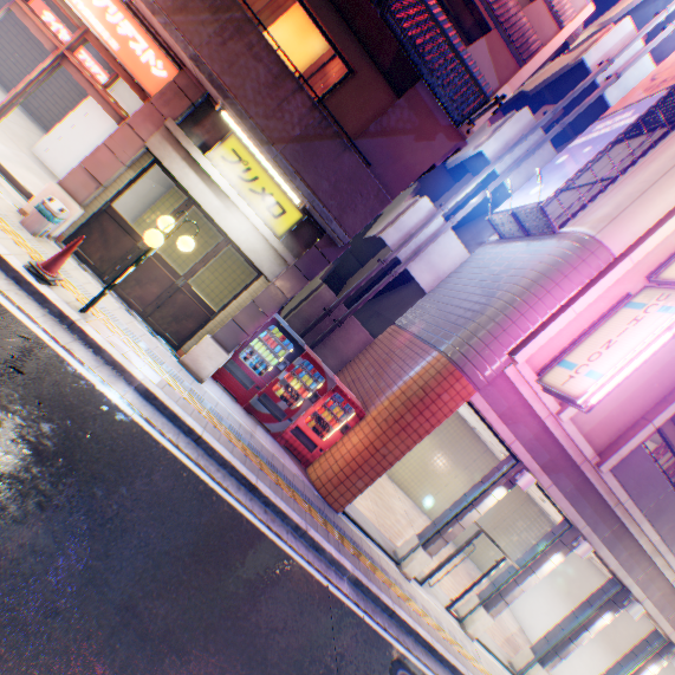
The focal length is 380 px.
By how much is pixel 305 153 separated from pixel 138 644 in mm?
7073

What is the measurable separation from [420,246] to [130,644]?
1242 cm

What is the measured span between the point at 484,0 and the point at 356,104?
4232 millimetres

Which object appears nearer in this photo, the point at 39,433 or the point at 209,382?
the point at 39,433

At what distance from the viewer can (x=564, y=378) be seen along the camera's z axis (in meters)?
8.22

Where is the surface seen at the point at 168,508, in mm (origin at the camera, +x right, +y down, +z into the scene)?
(-2256, 2287, 5155)

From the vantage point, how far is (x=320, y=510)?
861cm

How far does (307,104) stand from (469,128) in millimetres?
3069

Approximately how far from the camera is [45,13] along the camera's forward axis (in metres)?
11.8

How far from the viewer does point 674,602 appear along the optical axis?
37.1 ft

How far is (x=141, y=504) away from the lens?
4.83 meters

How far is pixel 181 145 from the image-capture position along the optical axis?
24.0ft

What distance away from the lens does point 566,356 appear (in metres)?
8.70

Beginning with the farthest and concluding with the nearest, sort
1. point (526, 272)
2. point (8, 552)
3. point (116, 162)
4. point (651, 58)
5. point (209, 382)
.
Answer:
point (651, 58), point (526, 272), point (209, 382), point (116, 162), point (8, 552)

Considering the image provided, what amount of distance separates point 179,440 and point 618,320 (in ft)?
31.0

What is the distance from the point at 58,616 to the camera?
128 inches

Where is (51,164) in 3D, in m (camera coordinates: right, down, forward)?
(-7.60, -4.61, 10.15)

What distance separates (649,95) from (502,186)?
4903mm

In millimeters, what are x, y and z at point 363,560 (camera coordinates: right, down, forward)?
(588, 4959, 8496)

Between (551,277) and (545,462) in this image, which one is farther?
(545,462)

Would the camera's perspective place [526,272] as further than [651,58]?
No

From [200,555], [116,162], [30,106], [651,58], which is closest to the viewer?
[200,555]

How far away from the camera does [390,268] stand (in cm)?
1665
